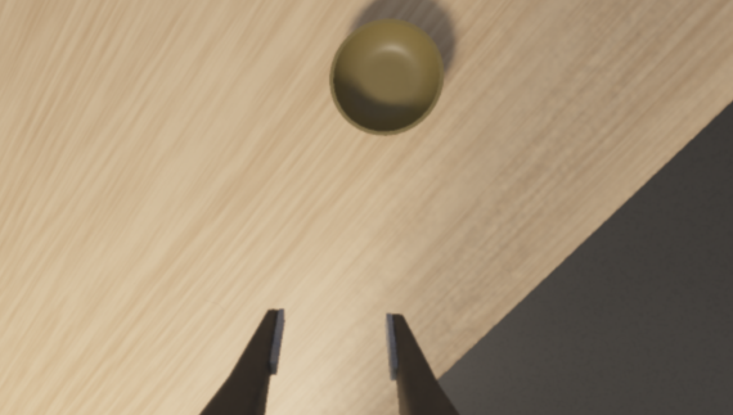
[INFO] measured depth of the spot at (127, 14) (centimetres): 34.1
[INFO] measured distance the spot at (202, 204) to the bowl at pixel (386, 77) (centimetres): 19.2
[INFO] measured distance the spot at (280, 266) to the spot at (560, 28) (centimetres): 27.9
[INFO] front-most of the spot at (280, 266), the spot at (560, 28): spot at (560, 28)
